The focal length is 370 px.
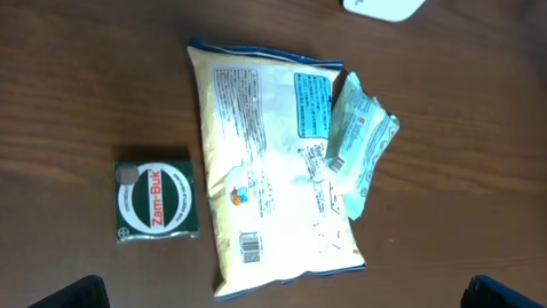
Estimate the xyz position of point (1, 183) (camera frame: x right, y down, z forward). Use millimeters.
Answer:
(-206, 23, 284)

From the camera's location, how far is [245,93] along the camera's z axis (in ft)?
0.977

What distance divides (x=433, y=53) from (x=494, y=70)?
0.103 meters

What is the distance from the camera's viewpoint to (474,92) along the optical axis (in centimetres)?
46.5

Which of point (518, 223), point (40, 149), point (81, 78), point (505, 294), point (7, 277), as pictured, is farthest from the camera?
point (518, 223)

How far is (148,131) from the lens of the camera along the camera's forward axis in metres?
0.327

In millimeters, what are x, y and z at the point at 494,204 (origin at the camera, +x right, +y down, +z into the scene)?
(270, 61, 441)

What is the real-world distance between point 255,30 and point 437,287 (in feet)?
1.094

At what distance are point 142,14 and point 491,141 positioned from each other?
0.425 metres

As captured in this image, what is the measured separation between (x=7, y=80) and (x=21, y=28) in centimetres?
4.7

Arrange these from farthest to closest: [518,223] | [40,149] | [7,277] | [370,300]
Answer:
[518,223] > [370,300] > [40,149] > [7,277]

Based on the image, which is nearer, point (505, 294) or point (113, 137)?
point (505, 294)

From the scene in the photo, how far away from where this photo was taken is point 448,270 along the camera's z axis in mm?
400

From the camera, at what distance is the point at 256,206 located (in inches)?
12.07

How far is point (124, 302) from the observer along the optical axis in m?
0.294

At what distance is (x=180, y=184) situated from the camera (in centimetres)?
30.2

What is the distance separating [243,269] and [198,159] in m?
0.105

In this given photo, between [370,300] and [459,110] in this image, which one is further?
[459,110]

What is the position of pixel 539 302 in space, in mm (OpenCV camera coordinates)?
(325, 181, 435)

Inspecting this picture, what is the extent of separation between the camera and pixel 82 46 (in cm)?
32.4

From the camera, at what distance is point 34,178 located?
29.2 cm

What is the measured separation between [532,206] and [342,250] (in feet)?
1.015

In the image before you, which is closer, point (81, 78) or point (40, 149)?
point (40, 149)
